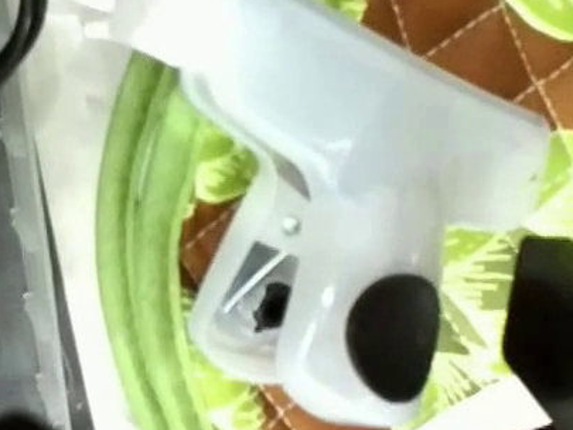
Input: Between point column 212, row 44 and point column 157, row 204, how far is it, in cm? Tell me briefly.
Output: The distance separating point column 157, row 204 and point column 212, row 44 is roughly 3.4cm.
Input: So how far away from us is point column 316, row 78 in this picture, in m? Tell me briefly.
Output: Point column 316, row 78 lies at roughly 0.194m from the camera.
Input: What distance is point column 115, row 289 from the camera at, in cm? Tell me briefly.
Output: The depth of point column 115, row 289 is 21.6cm.
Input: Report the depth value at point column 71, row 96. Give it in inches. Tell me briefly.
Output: Seen from the camera, point column 71, row 96 lies at a depth of 8.6in.
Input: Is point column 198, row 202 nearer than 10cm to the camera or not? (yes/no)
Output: No.
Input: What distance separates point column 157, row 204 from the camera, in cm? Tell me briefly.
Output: Along the camera's viewing axis, point column 157, row 204 is 20.2cm out.
